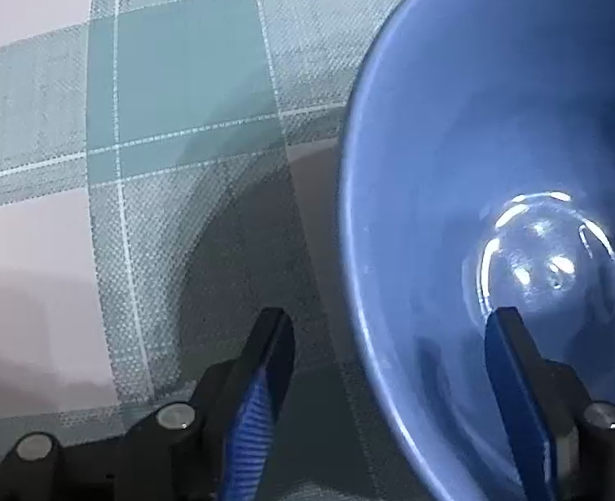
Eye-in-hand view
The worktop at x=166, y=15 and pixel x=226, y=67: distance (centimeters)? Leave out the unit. 3.9
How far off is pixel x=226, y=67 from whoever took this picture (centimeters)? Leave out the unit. 18.3
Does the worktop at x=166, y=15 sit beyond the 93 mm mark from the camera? Yes.
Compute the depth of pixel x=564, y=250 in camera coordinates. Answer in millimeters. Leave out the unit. 155
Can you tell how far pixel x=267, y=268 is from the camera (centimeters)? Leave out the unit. 16.7
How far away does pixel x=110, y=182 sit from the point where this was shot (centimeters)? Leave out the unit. 17.1
